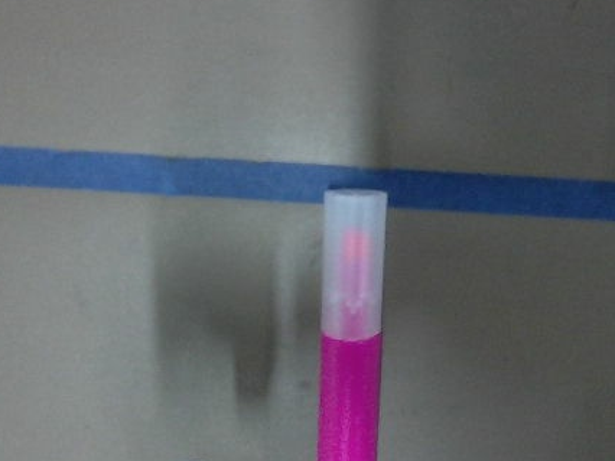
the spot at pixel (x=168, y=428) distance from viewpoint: 19.3 centimetres
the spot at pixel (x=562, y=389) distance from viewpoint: 18.1 centimetres
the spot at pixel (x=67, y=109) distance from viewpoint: 18.0 centimetres
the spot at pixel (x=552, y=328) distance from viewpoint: 17.7 centimetres
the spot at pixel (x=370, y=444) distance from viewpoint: 16.5 centimetres
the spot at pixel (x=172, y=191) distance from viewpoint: 18.0 centimetres
